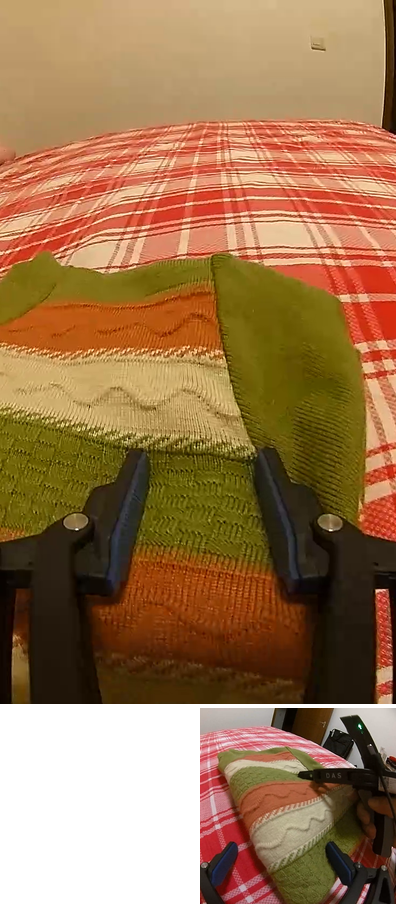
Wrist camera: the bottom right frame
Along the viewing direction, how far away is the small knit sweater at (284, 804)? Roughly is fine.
10 centimetres.
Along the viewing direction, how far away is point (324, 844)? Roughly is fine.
10 centimetres.
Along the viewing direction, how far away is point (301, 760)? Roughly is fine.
23 centimetres.
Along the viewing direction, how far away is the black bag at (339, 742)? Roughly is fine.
170 centimetres.
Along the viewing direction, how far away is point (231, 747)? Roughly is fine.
28 centimetres.
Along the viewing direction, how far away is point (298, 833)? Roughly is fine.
9 centimetres.
